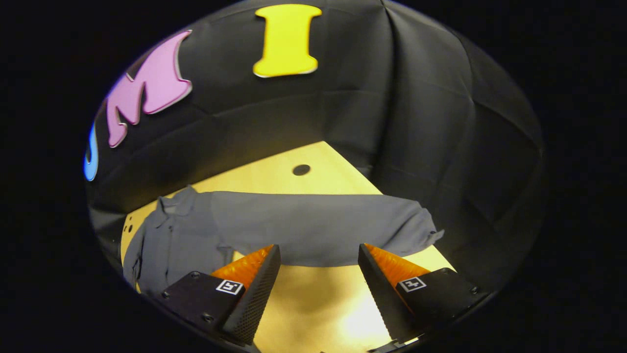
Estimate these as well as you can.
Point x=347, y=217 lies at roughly 29.8 cm from the camera.
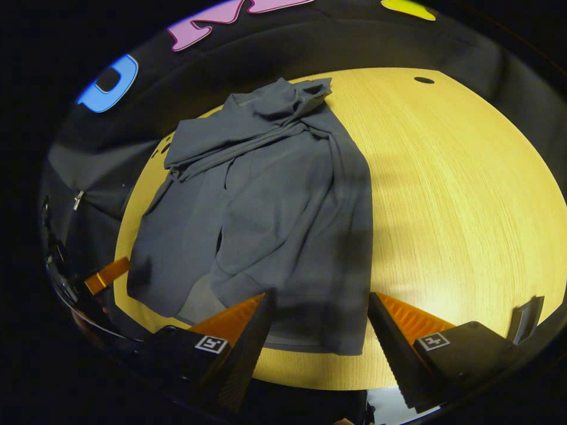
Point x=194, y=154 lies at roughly 28.1 cm from the camera.
